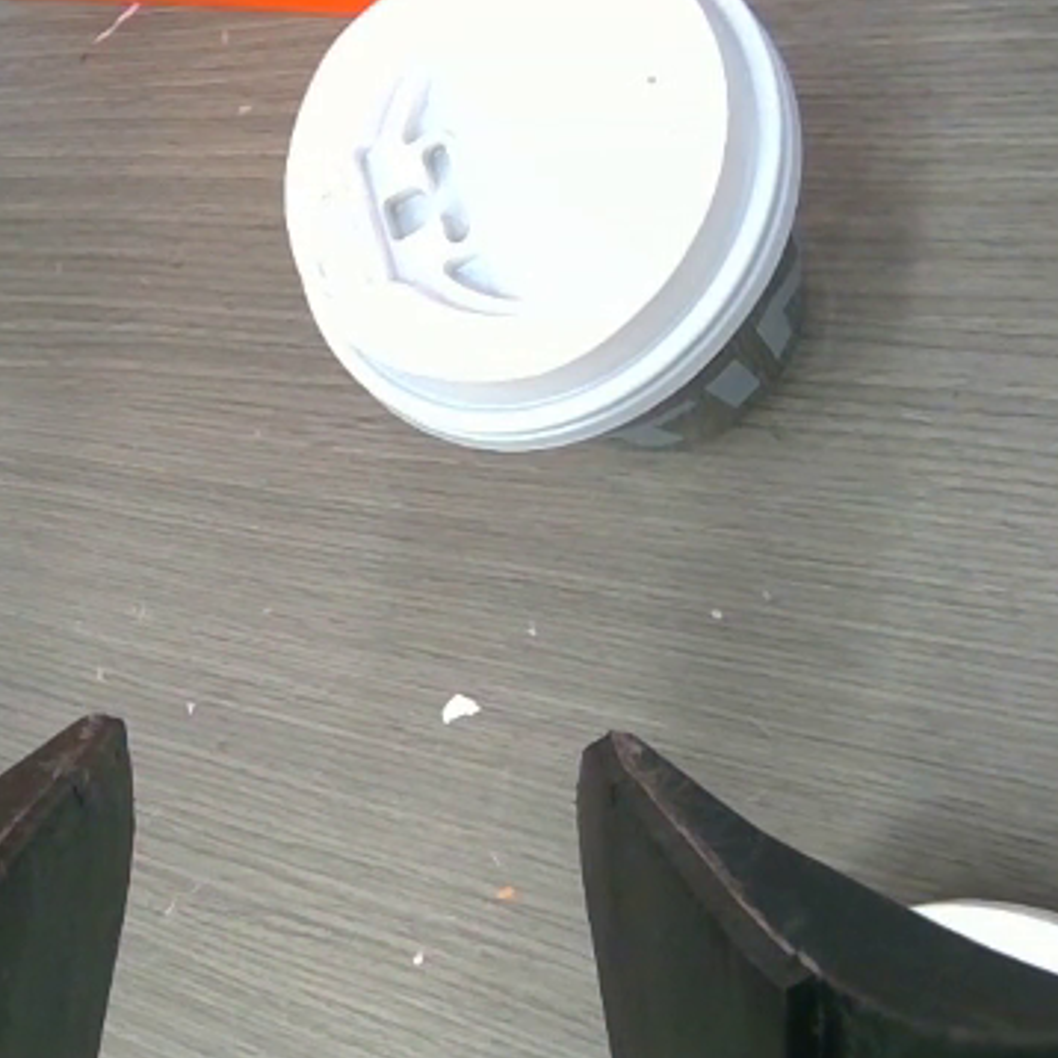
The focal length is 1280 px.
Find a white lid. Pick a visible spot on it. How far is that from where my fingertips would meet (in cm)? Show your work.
Where the fingertips would meet: at (351, 756), depth ~ 14.9 cm
White lid: at (545, 119), depth ~ 20.8 cm
Ahead = object depth - fingertip depth = 20.8 - 14.9 = 5.9 cm
Right of the fingertips ~ 3.0 cm
Down from the fingertips ~ -9.6 cm
Straight-line distance = sqrt(ahead**2 + right**2 + down**2) = sqrt(5.9**2 + 3.0**2 + (-9.6)**2) = 11.7 cm
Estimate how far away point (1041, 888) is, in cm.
25.4
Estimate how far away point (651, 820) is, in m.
0.11
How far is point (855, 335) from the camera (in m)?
0.28
